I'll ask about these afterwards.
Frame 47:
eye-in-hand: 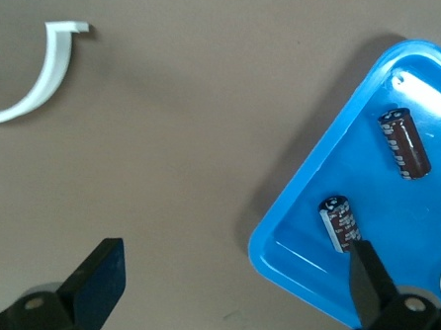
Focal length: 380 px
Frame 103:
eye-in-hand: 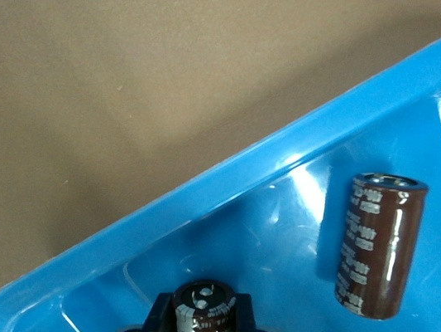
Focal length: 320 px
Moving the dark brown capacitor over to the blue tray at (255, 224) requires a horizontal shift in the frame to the left.
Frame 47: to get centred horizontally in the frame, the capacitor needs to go left.
